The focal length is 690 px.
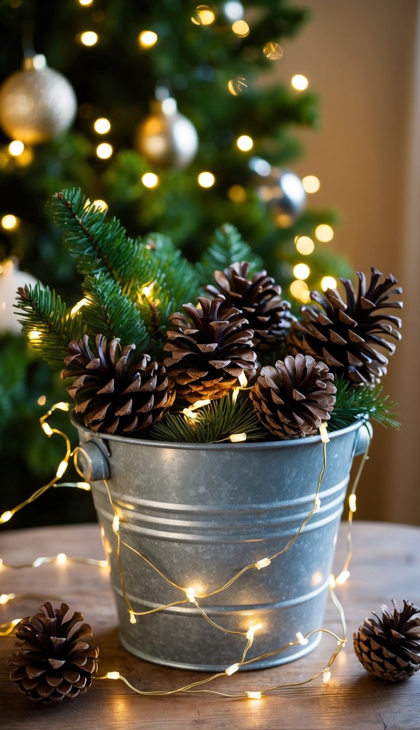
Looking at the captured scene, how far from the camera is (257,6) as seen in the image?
1.44 meters

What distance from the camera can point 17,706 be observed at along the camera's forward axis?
1.65 feet

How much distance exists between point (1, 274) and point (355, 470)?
3.75 feet

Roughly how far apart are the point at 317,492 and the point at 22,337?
0.82m

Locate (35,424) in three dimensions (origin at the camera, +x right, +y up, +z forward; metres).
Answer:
(-0.32, -0.11, 1.27)

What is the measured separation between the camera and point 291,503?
1.72ft

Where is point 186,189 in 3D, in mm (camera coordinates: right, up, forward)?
(-49, 366, 1435)

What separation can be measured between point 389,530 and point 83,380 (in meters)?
0.49

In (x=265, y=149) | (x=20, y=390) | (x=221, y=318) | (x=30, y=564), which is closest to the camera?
(x=221, y=318)

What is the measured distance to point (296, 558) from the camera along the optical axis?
545mm

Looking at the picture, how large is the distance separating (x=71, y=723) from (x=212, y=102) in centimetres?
132

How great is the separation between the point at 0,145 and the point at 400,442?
116 cm

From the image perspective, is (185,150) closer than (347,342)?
No

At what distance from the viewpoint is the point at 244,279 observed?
2.01 feet

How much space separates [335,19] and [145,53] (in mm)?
680

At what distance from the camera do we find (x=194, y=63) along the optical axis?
57.3 inches

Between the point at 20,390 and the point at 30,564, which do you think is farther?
the point at 20,390

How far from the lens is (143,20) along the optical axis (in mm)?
1330

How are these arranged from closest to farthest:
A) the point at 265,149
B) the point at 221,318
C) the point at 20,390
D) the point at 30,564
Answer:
the point at 221,318
the point at 30,564
the point at 20,390
the point at 265,149

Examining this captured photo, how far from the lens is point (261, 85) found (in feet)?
6.09

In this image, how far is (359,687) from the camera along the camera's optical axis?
53 centimetres

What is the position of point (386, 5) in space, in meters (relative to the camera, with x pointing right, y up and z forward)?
(0.45, 0.91, 1.74)

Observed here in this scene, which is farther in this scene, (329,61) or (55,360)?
(329,61)
